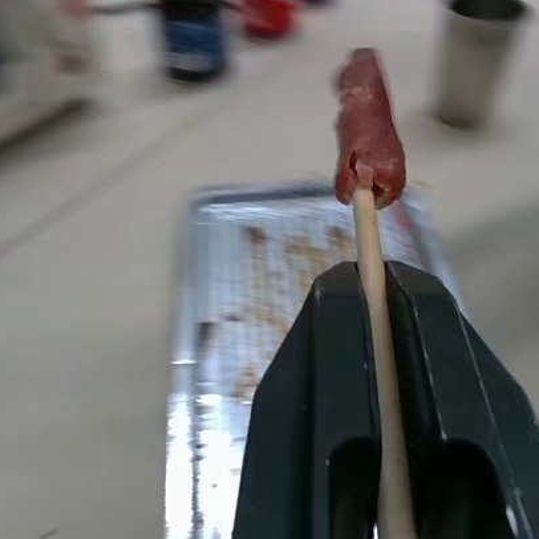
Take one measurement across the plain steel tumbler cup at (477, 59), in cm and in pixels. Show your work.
Actual size ≈ 4.8 cm
Edge pixels: (438, 54), (508, 63)
Size in the image = √((508 − 438)² + (63 − 54)²) = 71 px
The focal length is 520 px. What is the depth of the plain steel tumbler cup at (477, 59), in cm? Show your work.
Depth = focal length × actual size / size in the image = 520 × 4.8 / 71 = 35.2 cm
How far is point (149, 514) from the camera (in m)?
0.180
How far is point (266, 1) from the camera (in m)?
0.443
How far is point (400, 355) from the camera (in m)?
0.073
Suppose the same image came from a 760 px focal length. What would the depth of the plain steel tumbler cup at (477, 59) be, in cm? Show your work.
Depth = focal length × actual size / size in the image = 760 × 4.8 / 71 = 51.4 cm
